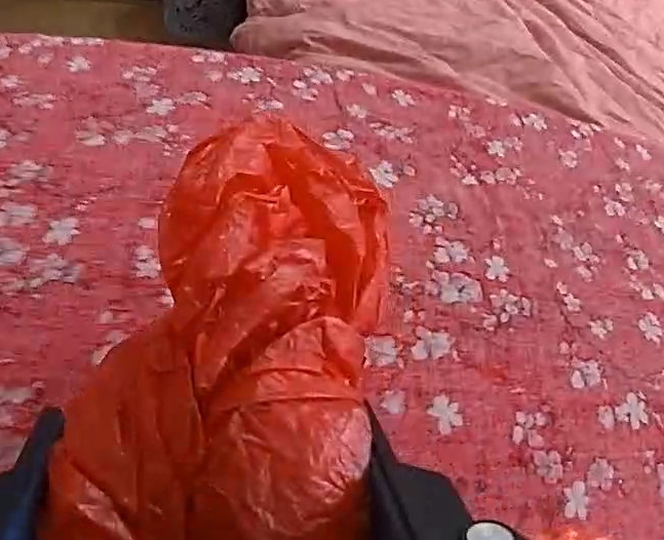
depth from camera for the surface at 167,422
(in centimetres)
9.3 centimetres

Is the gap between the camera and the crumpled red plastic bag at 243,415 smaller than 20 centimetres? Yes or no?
yes

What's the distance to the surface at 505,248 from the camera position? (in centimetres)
21.3 centimetres

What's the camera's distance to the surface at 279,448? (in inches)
3.6 inches

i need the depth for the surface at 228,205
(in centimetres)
11.7 centimetres

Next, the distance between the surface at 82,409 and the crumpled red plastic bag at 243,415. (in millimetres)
28 millimetres

